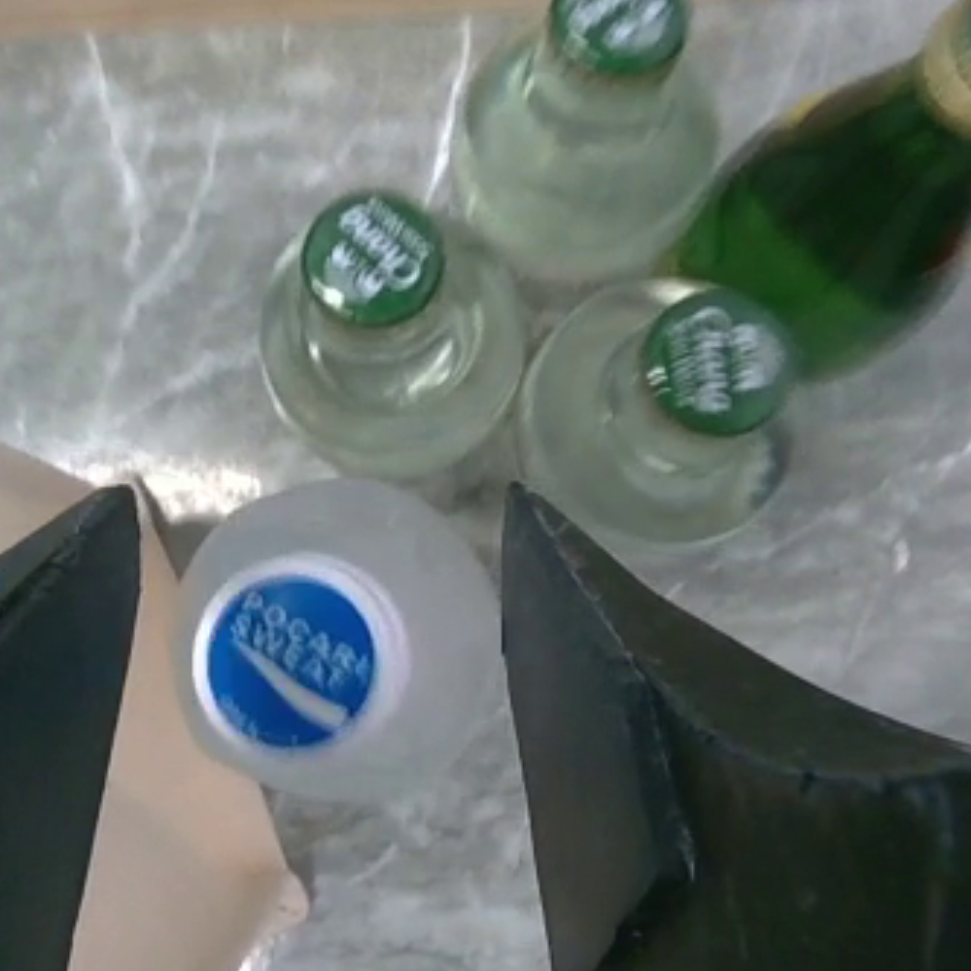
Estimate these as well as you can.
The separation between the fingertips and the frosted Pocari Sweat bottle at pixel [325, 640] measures 2.2 cm.
